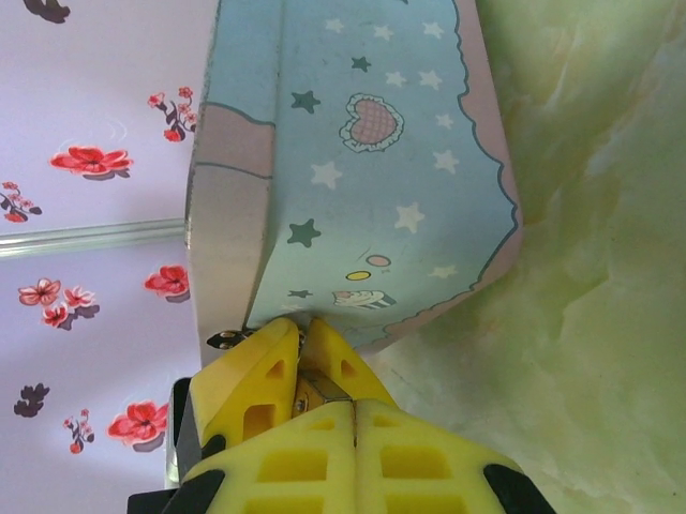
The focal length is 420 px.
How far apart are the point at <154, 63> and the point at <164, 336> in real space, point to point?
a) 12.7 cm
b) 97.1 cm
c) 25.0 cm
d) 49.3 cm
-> d) 49.3 cm
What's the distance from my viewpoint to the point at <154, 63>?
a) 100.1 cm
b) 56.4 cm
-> b) 56.4 cm
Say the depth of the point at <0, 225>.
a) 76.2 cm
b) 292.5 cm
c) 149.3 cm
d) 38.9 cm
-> a) 76.2 cm
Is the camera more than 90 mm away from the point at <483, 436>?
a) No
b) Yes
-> b) Yes
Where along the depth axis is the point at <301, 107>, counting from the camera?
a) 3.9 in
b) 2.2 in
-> a) 3.9 in
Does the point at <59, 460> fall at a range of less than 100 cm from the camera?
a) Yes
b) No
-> a) Yes
